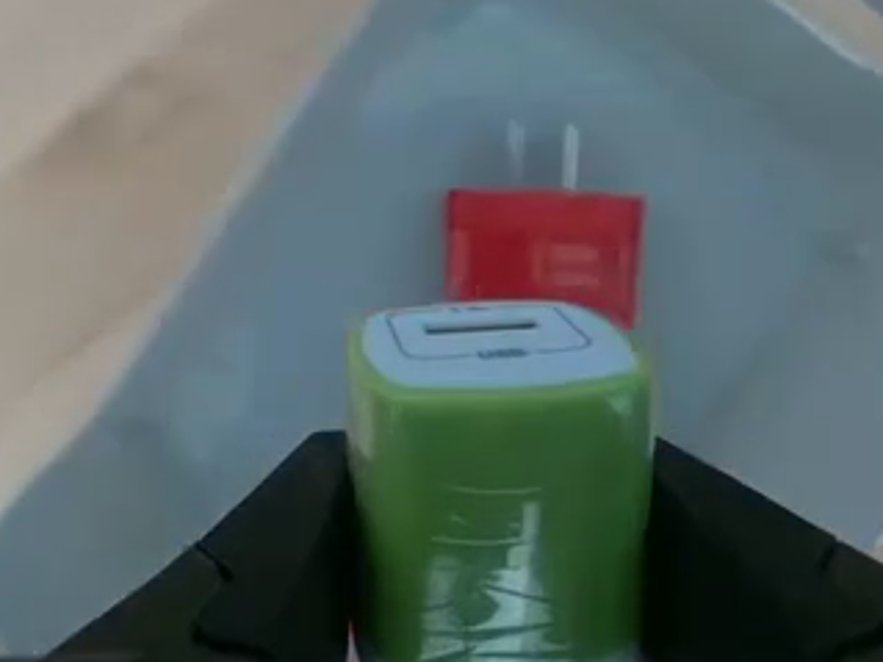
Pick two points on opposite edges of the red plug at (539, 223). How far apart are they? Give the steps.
Physical size ≈ 4.6 cm
Edge pixels: (445, 217), (641, 231)
Apparent size = √((641 - 445)² + (231 - 217)²) = 196 px
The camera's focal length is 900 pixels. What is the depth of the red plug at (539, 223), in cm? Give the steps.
Depth = focal length × physical size / apparent size = 900 × 4.6 / 196 = 21.1 cm
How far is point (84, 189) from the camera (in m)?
0.234
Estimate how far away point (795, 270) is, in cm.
23.7
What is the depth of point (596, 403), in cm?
8.2
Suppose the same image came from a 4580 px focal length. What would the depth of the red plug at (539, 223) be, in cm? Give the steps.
Depth = focal length × physical size / apparent size = 4580 × 4.6 / 196 = 107.5 cm
